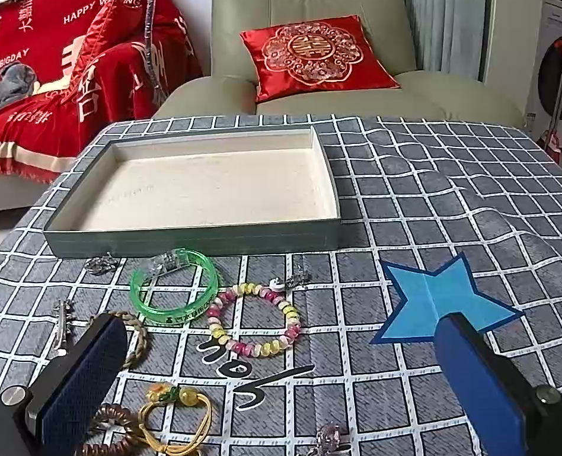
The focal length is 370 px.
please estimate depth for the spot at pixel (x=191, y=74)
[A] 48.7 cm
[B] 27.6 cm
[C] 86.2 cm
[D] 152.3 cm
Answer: D
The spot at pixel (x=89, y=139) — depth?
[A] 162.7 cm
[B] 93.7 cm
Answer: B
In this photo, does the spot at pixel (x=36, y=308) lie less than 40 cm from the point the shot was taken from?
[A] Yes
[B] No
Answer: A
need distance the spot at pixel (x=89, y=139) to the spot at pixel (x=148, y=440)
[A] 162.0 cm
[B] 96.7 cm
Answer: B
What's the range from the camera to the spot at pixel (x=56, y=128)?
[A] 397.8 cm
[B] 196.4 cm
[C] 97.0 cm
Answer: C
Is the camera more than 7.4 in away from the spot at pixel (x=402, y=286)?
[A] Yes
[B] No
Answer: A
